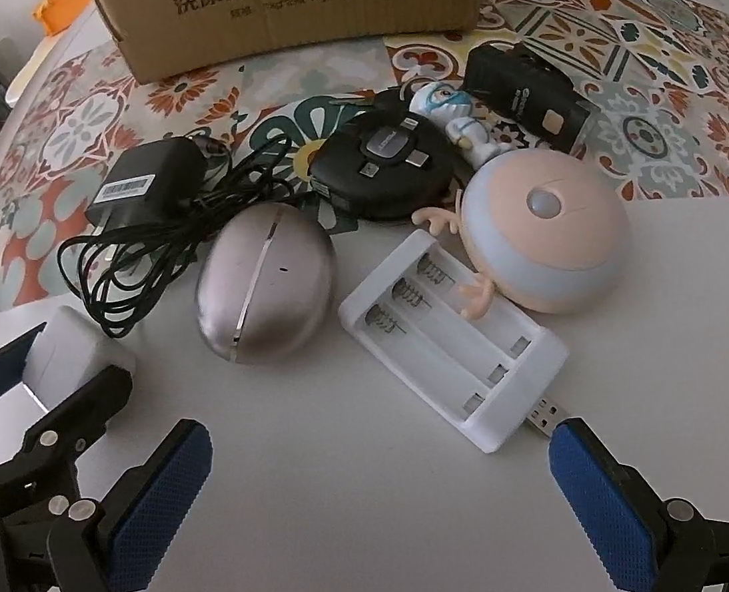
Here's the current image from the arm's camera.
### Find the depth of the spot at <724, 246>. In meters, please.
0.153m from the camera.

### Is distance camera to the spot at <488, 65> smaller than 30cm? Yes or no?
Yes.

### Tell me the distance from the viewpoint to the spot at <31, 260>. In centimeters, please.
The depth is 19.1cm.

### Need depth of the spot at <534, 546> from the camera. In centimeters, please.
I'd estimate 11.8cm.

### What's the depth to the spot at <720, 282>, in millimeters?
Estimated at 147mm.

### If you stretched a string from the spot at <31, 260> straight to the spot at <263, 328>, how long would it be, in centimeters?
Roughly 18.4cm in a straight line.

